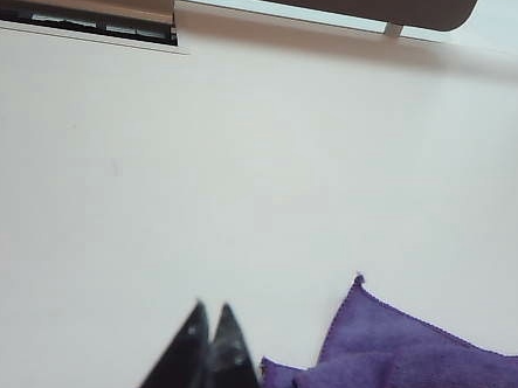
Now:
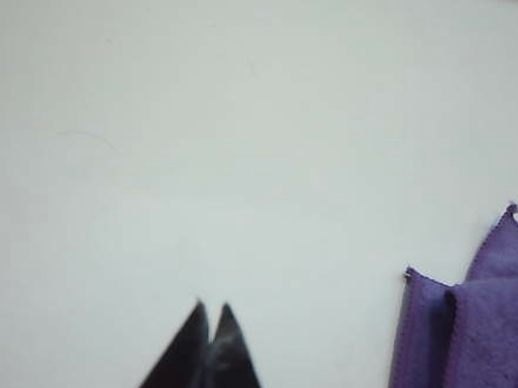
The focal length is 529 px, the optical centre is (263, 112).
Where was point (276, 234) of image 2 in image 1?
[130, 347]
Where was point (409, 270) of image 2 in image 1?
[264, 361]
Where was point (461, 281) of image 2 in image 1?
[313, 362]
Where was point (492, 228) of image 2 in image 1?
[342, 302]
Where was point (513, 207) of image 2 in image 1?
[360, 277]
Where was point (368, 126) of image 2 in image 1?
[229, 213]
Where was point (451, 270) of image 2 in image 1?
[306, 352]
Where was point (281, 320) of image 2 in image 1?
out of view
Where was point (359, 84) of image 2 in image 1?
[222, 170]
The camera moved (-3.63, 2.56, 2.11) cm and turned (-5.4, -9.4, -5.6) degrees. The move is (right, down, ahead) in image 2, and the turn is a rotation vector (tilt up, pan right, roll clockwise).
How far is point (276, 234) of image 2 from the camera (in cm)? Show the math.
In image 1: (130, 347)
Lens distortion: small
Without the rotation = (130, 347) rotated by (5.4, 9.4, 5.6) degrees = (204, 275)
Disparity in x = 204 - 276 = -72 px
Pixels from centre = 204 - 263 = -59 px
Depth = (focal length × move right - pixels from centre × move ahead) / disparity = (529 × (-3.63) - (-59) × 2.11) / (-72) = (-1920.27 - (-124.49)) / (-72) = -1795.78 / (-72) = 24.9 cm
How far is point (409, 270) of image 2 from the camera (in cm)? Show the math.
In image 1: (264, 361)
Lens distortion: small
Without the rotation = (264, 361) rotated by (5.4, 9.4, 5.6) degrees = (328, 308)
Disparity in x = 328 - 409 = -81 px
Pixels from centre = 328 - 263 = 65 px
Depth = (focal length × move right - pixels from centre × move ahead) / disparity = (529 × (-3.63) - 65 × 2.11) / (-81) = (-1920.27 - 137.15) / (-81) = -2057.42 / (-81) = 25.4 cm
